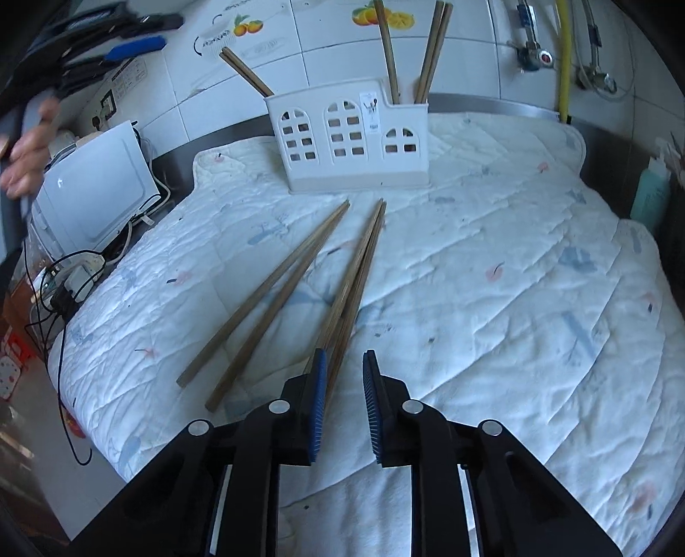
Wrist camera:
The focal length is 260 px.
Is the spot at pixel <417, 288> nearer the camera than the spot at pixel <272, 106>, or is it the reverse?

The spot at pixel <417, 288>, by the look of it.

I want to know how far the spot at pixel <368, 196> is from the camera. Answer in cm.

I'd say 29.7 cm.

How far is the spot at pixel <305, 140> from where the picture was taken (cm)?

I'd estimate 28.5 cm.

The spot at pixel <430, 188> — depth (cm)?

The camera is 29.7 cm from the spot at pixel <430, 188>.

